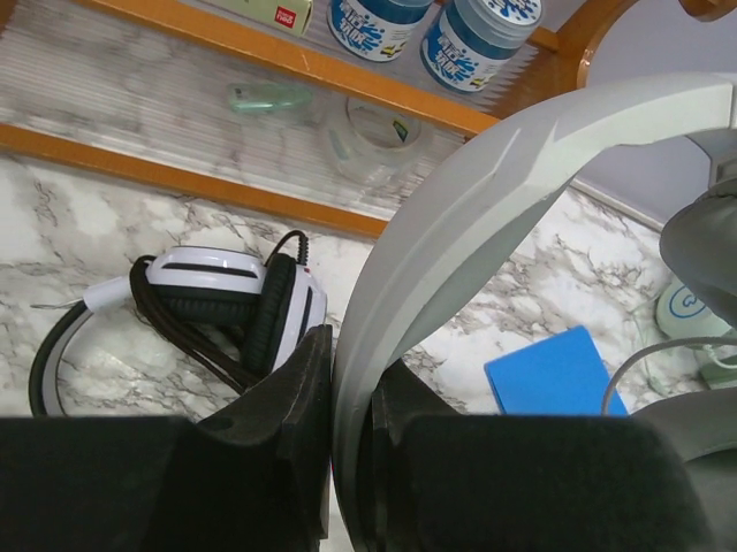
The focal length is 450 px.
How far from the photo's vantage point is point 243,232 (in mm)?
425

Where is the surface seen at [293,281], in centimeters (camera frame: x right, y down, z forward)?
(-5.7, 0.0, 32.6)

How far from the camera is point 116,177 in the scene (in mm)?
383

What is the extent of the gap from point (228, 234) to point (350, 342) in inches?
13.67

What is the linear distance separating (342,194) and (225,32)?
0.205m

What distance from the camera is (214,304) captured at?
0.303 m

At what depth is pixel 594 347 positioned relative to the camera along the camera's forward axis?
543 mm

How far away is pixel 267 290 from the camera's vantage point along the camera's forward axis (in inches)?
12.39

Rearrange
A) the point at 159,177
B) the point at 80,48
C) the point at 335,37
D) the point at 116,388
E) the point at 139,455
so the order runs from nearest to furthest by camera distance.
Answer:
the point at 139,455 → the point at 335,37 → the point at 116,388 → the point at 159,177 → the point at 80,48

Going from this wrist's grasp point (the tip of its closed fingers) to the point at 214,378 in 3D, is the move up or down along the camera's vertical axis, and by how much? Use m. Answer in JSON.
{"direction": "down", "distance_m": 0.063}

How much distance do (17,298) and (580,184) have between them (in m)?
0.643

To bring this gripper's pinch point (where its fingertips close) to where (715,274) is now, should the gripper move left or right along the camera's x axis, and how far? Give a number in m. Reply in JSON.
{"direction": "right", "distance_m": 0.099}

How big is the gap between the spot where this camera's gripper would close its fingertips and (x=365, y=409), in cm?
6.9

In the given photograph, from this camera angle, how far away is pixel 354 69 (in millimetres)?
321

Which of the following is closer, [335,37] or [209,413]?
[335,37]

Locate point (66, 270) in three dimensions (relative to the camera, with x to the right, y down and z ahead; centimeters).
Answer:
(-24.6, -0.9, 35.9)

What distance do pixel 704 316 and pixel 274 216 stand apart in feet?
1.675

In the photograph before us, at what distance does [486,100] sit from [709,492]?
0.323 metres

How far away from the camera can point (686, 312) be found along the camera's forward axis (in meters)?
0.553

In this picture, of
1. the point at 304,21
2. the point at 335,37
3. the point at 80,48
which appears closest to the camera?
the point at 304,21

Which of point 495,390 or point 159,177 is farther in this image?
point 495,390

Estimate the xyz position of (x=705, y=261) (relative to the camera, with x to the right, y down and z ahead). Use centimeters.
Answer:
(9.1, -0.5, 12.1)

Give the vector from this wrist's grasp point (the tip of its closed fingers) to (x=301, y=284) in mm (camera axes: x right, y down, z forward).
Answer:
(-45, -17, 180)

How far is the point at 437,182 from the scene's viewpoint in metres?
0.100

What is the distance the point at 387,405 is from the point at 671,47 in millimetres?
516

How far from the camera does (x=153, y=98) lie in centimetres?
42.5

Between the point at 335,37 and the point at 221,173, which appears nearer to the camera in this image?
the point at 335,37
